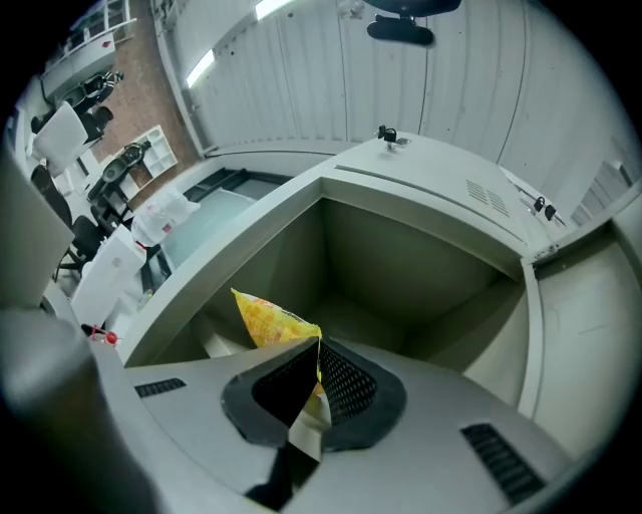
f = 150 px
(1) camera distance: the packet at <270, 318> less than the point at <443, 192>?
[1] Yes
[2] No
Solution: 1
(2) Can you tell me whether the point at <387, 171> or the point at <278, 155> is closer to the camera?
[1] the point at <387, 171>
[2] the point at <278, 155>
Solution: 1
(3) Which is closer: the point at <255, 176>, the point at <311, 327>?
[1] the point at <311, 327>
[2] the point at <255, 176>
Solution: 1
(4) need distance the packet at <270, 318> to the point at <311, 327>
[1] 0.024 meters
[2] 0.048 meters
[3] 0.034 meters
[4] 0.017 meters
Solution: 3
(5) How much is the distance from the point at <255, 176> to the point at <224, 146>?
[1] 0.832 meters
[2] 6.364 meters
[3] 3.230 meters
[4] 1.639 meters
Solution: 4
